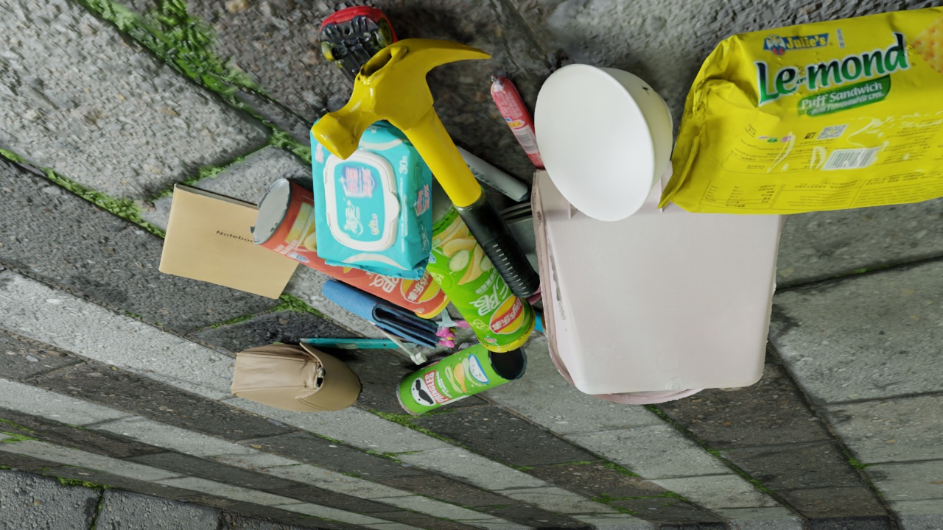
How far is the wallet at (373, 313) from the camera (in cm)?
80.9
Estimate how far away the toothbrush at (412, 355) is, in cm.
95.2
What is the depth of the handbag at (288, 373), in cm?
100.9
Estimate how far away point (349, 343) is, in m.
0.998
